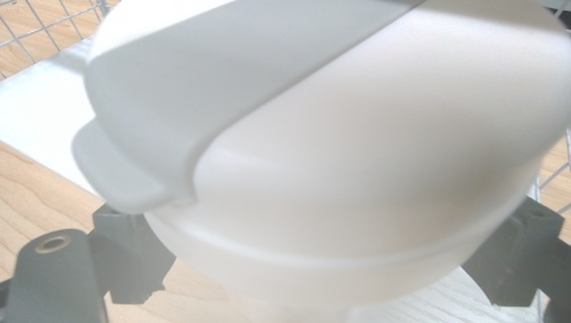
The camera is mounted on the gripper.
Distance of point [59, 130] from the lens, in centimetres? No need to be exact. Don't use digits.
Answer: twenty centimetres
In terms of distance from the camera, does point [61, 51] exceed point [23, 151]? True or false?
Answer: true
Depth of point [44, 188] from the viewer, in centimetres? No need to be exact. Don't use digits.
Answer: nineteen centimetres
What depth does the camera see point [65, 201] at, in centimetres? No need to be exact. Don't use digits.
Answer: eighteen centimetres
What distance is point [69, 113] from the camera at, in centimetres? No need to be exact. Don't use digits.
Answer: twenty-two centimetres
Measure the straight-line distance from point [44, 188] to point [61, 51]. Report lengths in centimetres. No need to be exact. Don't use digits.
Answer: sixteen centimetres
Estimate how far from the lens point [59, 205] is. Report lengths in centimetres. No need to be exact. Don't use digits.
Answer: eighteen centimetres
